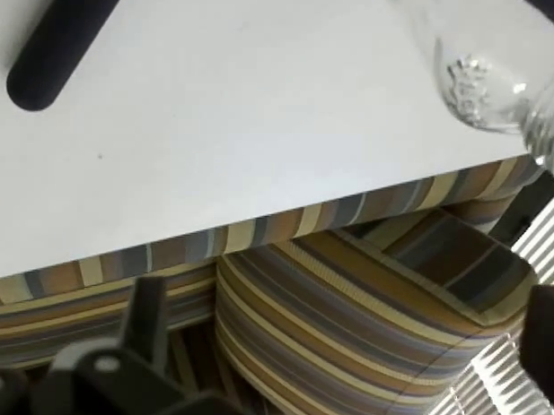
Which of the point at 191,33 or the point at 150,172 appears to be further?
the point at 150,172

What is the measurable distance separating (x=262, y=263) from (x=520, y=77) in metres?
0.672

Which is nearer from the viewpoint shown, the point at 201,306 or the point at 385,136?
the point at 385,136

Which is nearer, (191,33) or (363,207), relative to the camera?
(191,33)

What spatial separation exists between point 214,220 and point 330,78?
0.460 feet

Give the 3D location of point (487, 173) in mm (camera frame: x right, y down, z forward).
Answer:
(206, -33, 669)

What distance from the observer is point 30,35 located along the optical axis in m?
0.296

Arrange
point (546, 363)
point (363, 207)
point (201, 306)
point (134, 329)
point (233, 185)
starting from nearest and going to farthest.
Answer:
point (134, 329) < point (546, 363) < point (233, 185) < point (363, 207) < point (201, 306)

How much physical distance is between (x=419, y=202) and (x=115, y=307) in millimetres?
605

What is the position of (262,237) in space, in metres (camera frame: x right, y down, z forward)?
(-0.015, 0.030, 0.644)

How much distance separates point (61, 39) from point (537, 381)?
233mm

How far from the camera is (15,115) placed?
330 mm

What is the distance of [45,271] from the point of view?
550mm

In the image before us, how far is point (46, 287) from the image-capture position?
1.894ft

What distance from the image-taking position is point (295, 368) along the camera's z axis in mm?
974

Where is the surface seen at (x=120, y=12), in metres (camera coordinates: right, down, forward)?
(-0.073, -0.091, 0.306)

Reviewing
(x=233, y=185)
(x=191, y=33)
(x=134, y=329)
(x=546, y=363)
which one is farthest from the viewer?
(x=233, y=185)

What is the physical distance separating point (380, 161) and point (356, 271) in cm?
25.2

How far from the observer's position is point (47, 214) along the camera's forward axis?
0.401 metres

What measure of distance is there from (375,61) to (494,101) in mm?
209

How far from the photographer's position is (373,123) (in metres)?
0.455

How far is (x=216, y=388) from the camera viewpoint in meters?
1.199

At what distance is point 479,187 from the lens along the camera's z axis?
69.9cm
